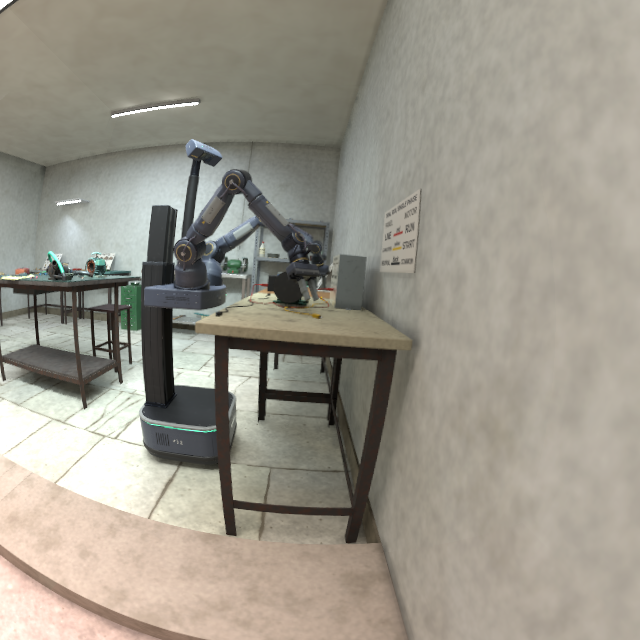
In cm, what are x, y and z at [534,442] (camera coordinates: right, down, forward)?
(28.9, 16.5, 30.9)

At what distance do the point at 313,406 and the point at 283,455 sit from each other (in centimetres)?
67.6

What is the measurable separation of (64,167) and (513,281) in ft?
20.940

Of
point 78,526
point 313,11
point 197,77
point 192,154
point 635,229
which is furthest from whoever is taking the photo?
point 197,77

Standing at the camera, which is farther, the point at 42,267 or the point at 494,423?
the point at 42,267

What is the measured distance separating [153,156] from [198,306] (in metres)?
4.067

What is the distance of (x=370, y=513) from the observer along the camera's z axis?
3.149 feet

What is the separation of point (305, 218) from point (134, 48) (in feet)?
9.817

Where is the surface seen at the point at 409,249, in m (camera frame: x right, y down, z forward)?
(0.280, -0.221, 0.894)

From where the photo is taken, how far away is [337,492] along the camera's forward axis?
1.230 meters

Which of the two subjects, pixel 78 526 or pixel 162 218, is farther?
pixel 162 218

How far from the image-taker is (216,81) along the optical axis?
6.978 feet

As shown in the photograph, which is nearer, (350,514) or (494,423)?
(494,423)

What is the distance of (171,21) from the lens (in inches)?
46.81

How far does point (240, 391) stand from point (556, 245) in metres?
2.274

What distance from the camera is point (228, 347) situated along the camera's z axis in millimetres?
776

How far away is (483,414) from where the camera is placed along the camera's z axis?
1.463 feet

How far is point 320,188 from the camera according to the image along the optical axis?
3.873m

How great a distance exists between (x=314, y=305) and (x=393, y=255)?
0.446 metres

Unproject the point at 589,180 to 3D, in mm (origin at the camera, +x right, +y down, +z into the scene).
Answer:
(322, -167, 227)

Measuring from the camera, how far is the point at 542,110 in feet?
0.920

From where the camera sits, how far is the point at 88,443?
1.201m

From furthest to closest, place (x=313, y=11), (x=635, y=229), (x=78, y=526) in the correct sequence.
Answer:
(x=313, y=11) → (x=78, y=526) → (x=635, y=229)
